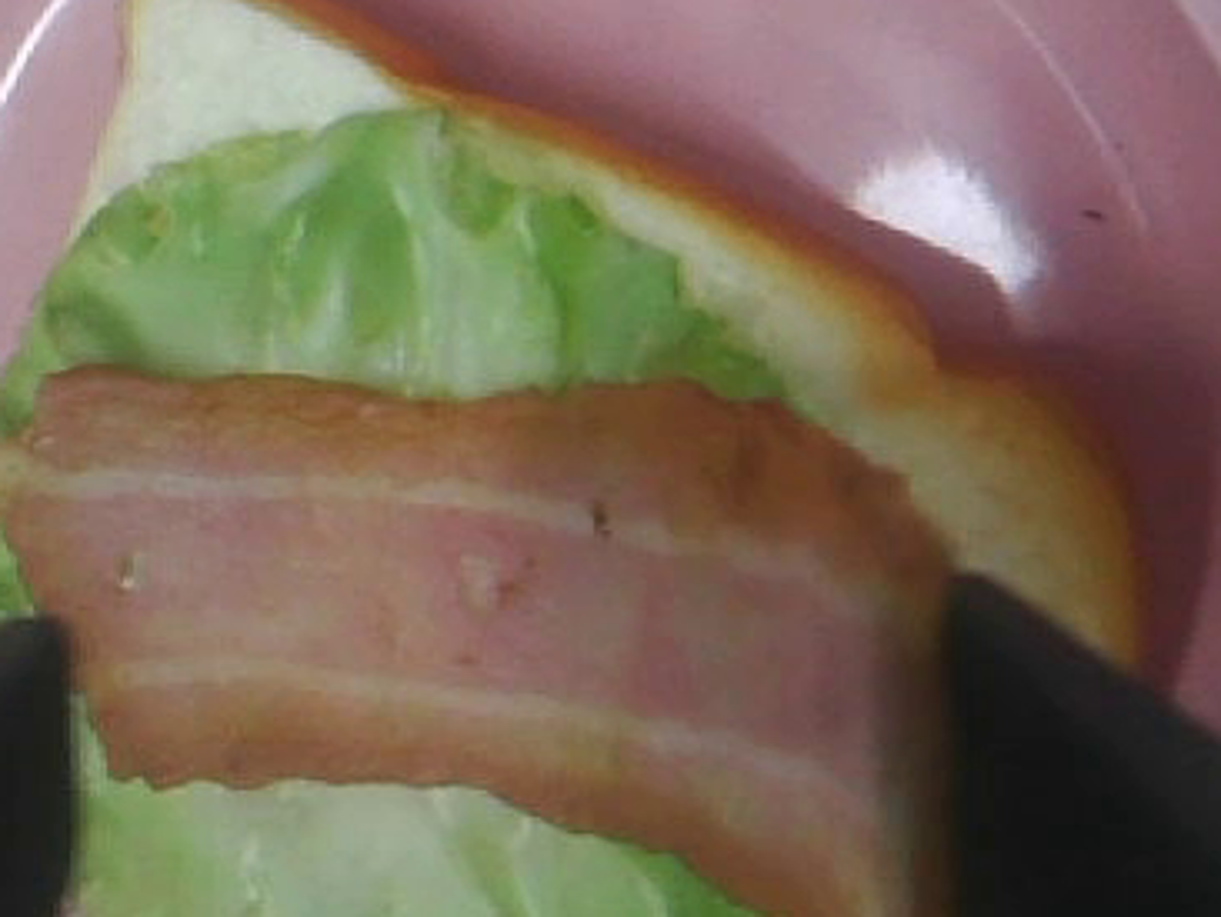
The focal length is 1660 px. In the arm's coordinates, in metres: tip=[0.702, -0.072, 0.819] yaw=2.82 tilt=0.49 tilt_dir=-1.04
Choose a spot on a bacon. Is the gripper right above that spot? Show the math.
Bacon: pixel (642, 611)
Where the gripper would land: (493, 690)
Gap right in the image: about 0.012 m
Gap up in the image: about 0.007 m
Image right, in the arm's axes = (cos(yaw), sin(yaw)) = (cos(2.82), sin(2.82)) = (-0.949, 0.316)
Image up, in the arm's axes = (-sin(yaw), cos(yaw)) = (-0.316, -0.949)
Move = gap right * image right + gap up * image up = 0.012 * (-0.949, 0.316) + 0.007 * (-0.316, -0.949) = (-0.014, -0.003) m
Goal = tip + move = (0.702, -0.072) + (-0.014, -0.003) = (0.688, -0.075) m
Distance to move = sqrt((-0.014)^2 + (-0.003)^2) = 0.014 m
Lined up (within 0.02 m)? 0.014 < 0.02, so yes
